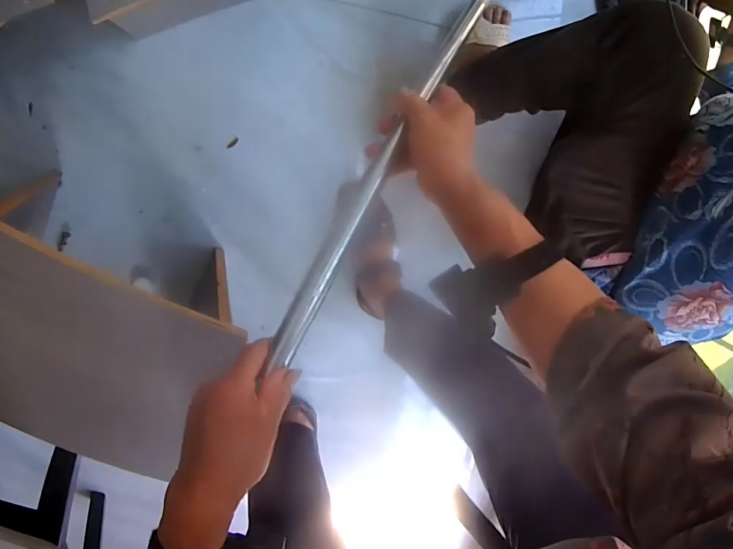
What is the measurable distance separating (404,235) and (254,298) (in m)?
0.291

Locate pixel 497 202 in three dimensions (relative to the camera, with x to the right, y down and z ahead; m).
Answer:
(0.101, -0.055, 0.343)

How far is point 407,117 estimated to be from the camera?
39.4cm

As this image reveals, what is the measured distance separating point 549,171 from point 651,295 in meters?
0.195

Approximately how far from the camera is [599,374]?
28.6cm

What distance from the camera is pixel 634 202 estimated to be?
17.69 inches

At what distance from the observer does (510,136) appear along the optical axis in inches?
34.46

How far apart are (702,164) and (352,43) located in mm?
566

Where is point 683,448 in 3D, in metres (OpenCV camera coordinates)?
(0.158, 0.096, 0.184)

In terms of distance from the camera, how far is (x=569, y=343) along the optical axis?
310 millimetres

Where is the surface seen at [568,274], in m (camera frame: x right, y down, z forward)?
(0.155, 0.002, 0.333)

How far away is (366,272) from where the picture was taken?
81.1cm

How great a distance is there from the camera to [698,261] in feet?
1.347

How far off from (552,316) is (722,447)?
0.551 ft

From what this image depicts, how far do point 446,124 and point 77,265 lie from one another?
40.2 centimetres

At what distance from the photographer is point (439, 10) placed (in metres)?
0.705

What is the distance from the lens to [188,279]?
2.494ft
